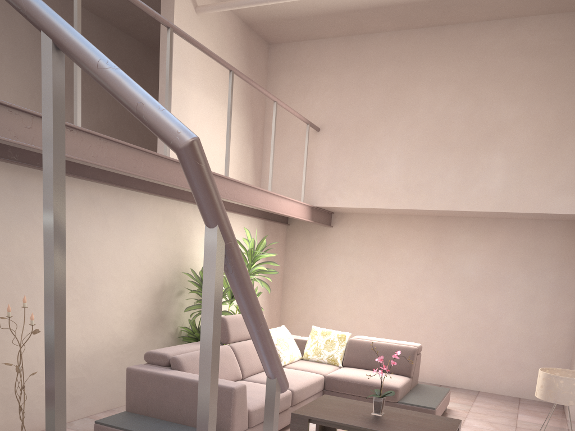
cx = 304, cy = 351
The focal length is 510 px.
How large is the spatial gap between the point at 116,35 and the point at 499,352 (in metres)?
6.38

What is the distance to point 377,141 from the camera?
6.23 meters

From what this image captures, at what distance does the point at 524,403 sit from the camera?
6.30 m

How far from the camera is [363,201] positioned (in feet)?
21.0

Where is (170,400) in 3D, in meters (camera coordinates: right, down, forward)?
(-1.02, 0.37, 3.85)

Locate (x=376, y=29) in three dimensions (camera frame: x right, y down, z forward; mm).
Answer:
(843, -3784, 5978)

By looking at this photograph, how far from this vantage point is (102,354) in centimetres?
462

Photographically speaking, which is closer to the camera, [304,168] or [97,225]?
[97,225]

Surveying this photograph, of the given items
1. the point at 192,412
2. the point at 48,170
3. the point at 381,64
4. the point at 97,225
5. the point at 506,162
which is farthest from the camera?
the point at 381,64

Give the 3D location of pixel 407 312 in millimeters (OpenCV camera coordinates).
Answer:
(1423, -540, 7021)

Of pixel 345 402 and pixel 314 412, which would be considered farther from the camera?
pixel 345 402

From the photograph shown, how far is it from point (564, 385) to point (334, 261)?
13.9ft

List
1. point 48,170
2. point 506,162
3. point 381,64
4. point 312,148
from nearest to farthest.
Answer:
point 48,170, point 506,162, point 381,64, point 312,148

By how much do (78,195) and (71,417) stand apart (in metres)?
1.87

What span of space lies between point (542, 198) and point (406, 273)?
6.36ft

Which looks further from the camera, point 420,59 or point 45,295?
point 420,59

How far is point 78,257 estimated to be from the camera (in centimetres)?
423

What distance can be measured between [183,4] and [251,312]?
17.3 ft

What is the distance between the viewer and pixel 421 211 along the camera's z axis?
6281 millimetres

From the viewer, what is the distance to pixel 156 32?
6.54 meters

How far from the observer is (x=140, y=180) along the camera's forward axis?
186 inches

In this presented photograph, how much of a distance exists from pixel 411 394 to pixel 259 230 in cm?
313

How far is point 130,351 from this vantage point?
16.2ft
